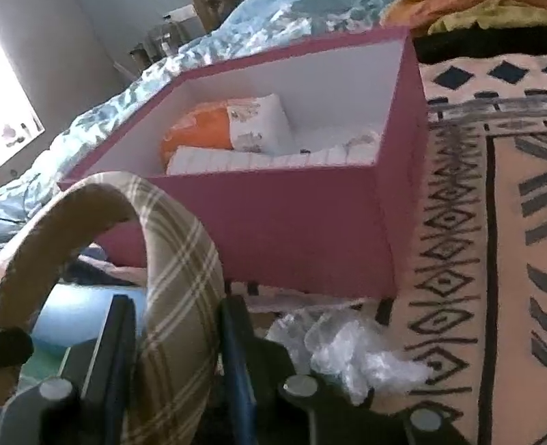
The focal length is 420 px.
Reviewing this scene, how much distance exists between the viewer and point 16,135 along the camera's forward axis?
228.8 cm

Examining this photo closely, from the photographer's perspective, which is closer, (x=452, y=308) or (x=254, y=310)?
(x=452, y=308)

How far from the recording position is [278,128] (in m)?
0.43

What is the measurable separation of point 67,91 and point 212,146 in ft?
8.29

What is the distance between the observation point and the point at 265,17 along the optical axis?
1.62m

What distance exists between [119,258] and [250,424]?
0.34 meters

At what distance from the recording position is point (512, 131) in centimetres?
36.4

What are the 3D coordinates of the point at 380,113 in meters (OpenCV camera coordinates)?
(0.121, -0.115, 0.441)

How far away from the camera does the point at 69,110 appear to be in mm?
2477

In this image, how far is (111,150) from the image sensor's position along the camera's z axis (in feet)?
1.33

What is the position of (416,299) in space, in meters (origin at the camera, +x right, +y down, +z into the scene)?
(0.097, 0.051, 0.265)

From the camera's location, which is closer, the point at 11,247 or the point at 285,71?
the point at 285,71

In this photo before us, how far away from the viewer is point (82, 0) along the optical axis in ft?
8.21

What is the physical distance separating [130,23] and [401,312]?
9.429ft

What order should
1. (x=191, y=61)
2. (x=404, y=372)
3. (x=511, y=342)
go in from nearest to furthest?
(x=404, y=372), (x=511, y=342), (x=191, y=61)

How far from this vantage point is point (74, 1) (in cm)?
244.4

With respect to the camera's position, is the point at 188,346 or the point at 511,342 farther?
the point at 511,342

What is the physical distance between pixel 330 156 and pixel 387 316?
0.16 metres

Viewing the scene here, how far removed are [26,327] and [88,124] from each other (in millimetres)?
1333

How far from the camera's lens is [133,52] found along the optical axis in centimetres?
241.2

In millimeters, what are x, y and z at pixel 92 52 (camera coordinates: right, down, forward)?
(-1248, -1224, 2616)

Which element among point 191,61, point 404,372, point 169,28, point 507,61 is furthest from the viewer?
point 169,28

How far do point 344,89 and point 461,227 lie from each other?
21.1 centimetres
